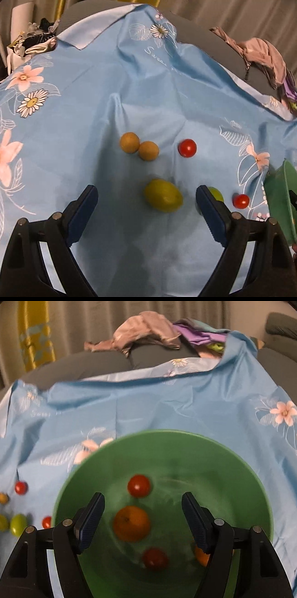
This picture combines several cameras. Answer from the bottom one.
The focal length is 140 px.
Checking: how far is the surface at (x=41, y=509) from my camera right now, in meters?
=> 0.172 m
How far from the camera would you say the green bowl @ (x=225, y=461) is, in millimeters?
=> 146 mm
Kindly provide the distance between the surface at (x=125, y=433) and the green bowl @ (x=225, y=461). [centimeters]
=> 20.4 cm
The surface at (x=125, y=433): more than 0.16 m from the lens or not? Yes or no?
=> yes
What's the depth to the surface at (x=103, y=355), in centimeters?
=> 41.8 cm
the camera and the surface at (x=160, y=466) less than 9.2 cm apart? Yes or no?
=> no
